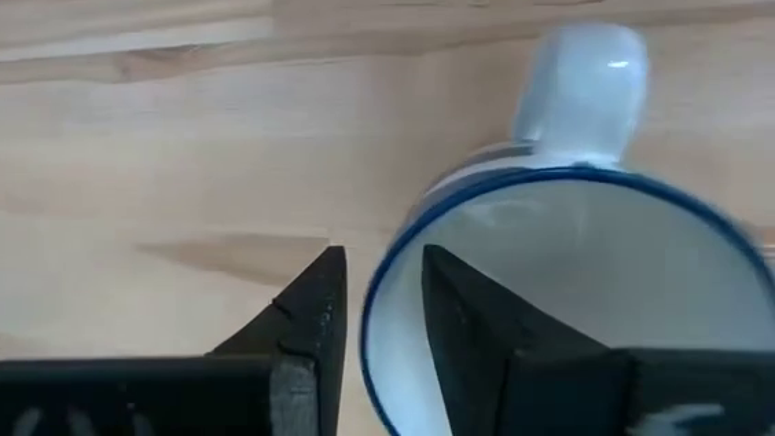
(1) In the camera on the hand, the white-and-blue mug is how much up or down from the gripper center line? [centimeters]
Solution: Up 0.9 cm.
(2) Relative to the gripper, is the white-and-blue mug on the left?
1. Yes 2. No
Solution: 2
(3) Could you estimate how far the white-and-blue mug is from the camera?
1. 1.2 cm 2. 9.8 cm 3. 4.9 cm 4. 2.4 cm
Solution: 2
